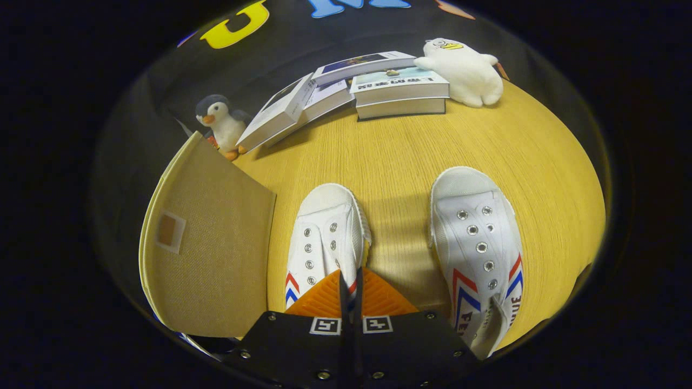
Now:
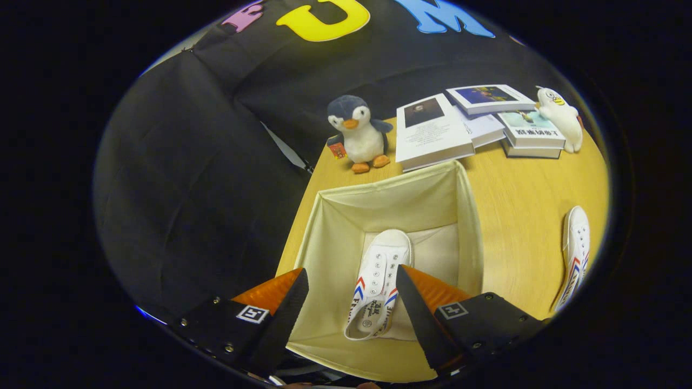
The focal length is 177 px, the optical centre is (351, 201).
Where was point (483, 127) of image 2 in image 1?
[325, 94]
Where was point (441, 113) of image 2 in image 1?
[290, 91]
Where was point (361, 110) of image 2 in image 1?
[215, 106]
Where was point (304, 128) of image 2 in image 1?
hidden
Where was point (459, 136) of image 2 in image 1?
[279, 109]
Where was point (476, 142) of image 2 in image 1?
[310, 112]
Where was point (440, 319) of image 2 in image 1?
on the gripper
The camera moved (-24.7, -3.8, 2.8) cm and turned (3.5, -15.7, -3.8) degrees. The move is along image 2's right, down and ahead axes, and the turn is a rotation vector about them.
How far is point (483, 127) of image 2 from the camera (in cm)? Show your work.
Match in image 1: (325, 94)
Lens distortion: too large to triangulate
Depth by eye ≈ 28.0 cm
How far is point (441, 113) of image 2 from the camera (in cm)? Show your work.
Match in image 1: (290, 91)
Lens distortion: too large to triangulate
Depth by eye ≈ 33.8 cm
